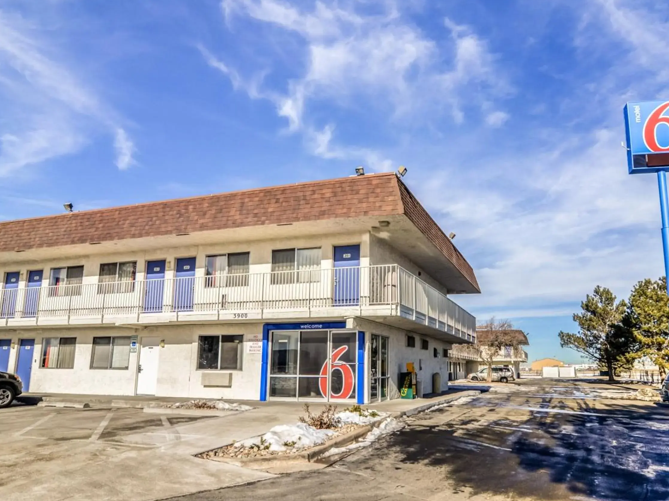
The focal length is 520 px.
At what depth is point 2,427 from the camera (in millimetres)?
12440

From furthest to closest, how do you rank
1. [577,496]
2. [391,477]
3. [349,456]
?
[349,456]
[391,477]
[577,496]

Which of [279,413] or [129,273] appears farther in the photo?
[129,273]

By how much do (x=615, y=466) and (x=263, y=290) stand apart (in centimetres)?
1284

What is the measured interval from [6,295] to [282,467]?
20796 mm

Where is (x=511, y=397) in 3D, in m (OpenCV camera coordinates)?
(8.52, 7.11, 24.60)

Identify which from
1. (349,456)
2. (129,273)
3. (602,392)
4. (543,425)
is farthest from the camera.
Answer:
(602,392)

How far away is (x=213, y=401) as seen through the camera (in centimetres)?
1670

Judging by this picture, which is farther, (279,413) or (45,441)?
(279,413)

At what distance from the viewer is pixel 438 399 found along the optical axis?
2014cm

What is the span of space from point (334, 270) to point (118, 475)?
1082 centimetres

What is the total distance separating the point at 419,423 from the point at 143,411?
7767 mm

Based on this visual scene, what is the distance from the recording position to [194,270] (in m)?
20.6

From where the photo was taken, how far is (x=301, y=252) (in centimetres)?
1884

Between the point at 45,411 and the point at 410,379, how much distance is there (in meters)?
12.3

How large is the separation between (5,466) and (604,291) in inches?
1810

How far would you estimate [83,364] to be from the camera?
22355 millimetres

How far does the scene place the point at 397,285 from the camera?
1637cm

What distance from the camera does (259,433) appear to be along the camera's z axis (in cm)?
1085

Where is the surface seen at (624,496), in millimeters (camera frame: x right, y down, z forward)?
(3804, 3236, 6573)

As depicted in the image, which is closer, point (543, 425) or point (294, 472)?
point (294, 472)

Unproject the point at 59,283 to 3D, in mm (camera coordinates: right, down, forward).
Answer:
(-11789, 1444, 23615)

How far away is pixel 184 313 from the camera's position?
63.4 feet
